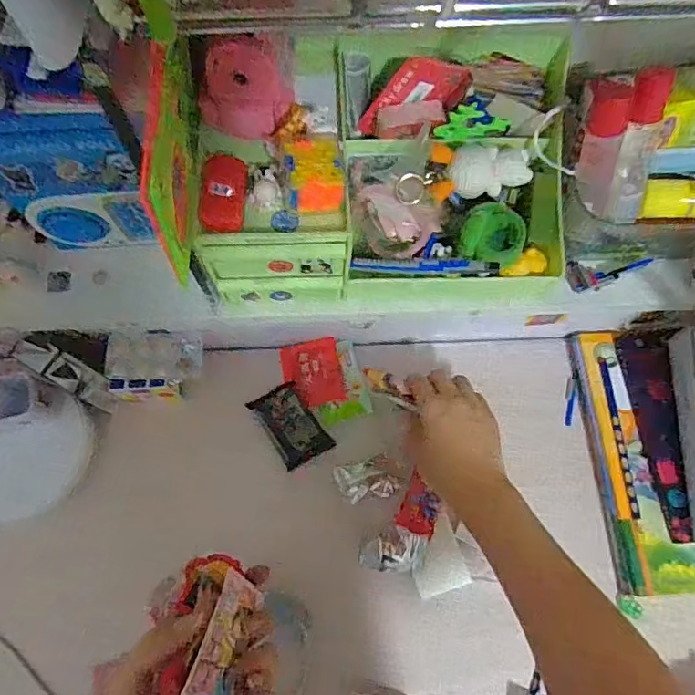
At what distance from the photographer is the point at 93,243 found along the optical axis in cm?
43.6

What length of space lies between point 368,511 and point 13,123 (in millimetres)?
418

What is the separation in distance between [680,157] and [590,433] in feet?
0.886

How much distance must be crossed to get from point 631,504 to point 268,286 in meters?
0.405

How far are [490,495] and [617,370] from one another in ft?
0.803

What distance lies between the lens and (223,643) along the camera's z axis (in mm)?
360

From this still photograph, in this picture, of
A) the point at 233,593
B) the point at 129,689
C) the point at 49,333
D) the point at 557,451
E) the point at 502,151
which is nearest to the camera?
the point at 129,689

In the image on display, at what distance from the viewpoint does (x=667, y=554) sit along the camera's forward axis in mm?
493

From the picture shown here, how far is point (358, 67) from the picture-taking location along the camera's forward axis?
1.351ft

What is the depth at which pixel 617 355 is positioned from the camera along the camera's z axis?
554 mm

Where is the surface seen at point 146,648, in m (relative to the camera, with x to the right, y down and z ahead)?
(-0.130, 0.195, 0.339)

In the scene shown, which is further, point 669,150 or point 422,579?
point 422,579

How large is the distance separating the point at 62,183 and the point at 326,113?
7.50 inches

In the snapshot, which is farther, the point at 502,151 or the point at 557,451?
the point at 557,451

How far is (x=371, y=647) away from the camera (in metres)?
0.487

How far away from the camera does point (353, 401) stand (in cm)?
54.5

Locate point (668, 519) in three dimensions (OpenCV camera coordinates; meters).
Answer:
(0.307, 0.165, 0.501)

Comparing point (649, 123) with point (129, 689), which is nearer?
point (129, 689)

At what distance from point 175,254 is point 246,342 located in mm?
242

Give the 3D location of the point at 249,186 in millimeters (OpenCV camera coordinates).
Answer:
(-67, -110, 356)

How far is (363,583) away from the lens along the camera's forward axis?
19.69 inches

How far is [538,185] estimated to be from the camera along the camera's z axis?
45.2 centimetres

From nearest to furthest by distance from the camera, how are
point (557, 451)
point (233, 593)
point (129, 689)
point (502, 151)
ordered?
point (129, 689), point (233, 593), point (502, 151), point (557, 451)
